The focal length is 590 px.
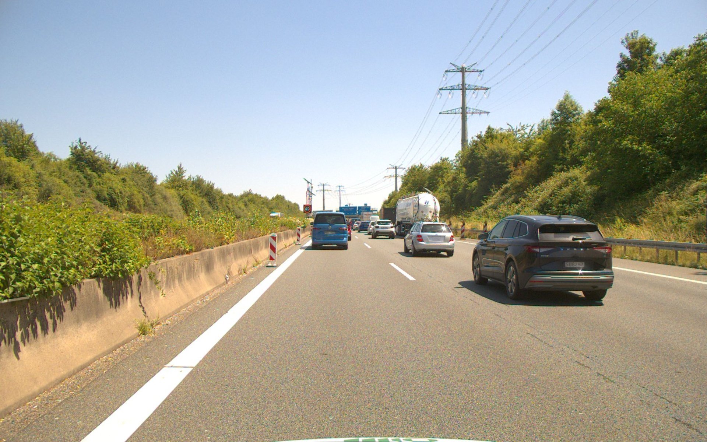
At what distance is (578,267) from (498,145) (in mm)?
67241

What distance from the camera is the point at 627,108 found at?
115 feet

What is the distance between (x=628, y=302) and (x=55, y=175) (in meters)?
58.8

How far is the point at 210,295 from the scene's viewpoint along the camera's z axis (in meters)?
11.7

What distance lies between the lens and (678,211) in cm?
2805

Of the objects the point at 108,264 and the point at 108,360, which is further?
the point at 108,264

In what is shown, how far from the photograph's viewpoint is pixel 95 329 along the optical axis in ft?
21.3

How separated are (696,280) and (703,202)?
44.8ft

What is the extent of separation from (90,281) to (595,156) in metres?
36.9

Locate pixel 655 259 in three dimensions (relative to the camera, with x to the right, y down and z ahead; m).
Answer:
(11.56, 1.56, 23.20)

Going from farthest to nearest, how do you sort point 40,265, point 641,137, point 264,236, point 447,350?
point 641,137
point 264,236
point 447,350
point 40,265

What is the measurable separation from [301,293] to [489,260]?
446 centimetres

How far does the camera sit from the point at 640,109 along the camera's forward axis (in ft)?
120

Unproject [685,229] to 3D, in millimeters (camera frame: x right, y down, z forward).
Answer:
(14380, 515, 26233)

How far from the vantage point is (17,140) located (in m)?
58.5

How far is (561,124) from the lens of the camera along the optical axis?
59.0 m

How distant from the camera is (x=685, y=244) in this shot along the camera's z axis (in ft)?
71.8

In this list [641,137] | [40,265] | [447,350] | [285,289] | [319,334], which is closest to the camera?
[40,265]

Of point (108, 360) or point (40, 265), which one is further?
point (108, 360)

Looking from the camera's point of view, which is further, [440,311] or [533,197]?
[533,197]

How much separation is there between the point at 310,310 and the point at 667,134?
111ft

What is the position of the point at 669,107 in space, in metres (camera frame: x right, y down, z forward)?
(17.35, -5.85, 33.19)

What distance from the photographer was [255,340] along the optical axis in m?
7.49
